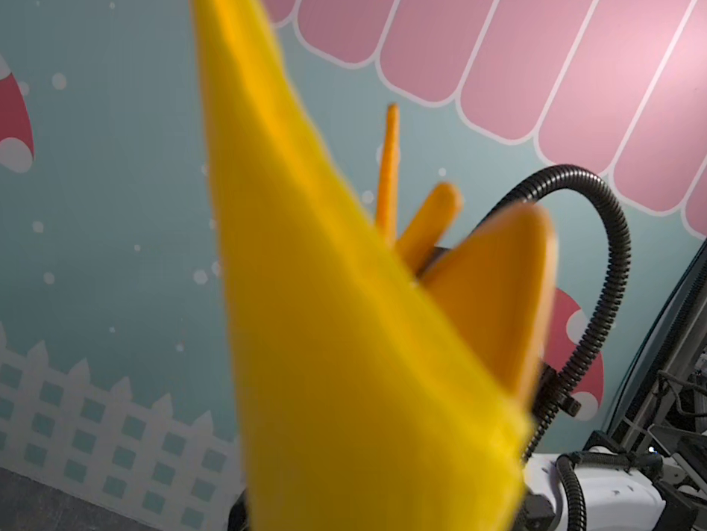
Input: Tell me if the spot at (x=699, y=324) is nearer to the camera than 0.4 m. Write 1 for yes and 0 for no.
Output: 0
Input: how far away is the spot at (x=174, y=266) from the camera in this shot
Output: About 0.658 m
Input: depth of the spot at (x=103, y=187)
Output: About 0.640 m
